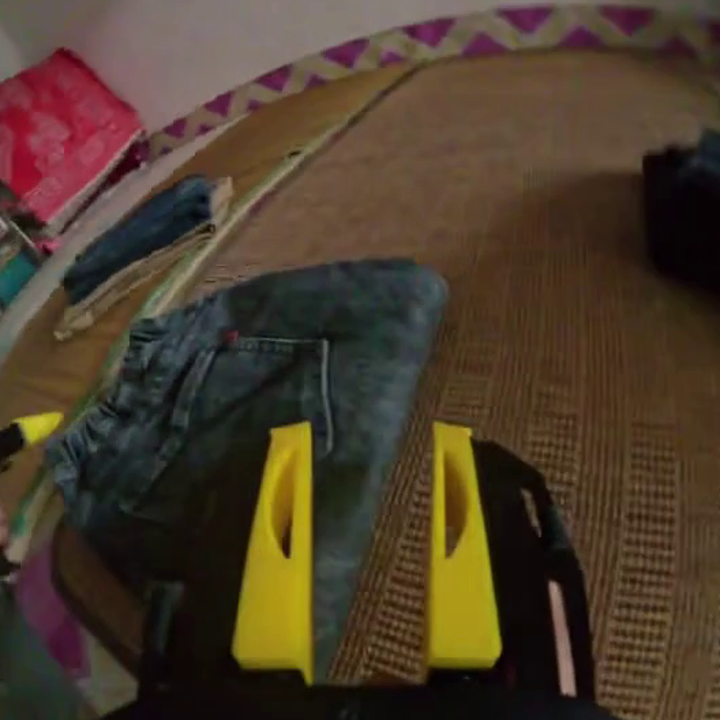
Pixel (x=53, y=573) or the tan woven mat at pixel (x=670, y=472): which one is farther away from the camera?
pixel (x=53, y=573)
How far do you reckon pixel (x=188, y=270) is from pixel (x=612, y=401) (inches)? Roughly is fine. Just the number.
25
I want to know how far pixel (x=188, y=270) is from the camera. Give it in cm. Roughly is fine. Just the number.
62
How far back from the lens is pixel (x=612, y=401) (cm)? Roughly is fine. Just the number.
23
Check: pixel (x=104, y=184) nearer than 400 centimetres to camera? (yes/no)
Yes.
